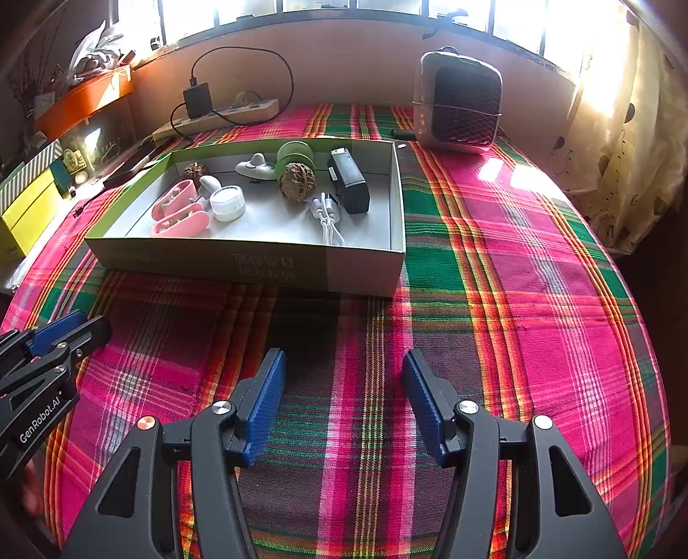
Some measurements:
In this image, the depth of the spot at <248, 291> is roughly 15.2 cm.
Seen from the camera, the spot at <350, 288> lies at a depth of 14.5 cm.
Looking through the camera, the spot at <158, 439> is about 5.3 cm away.
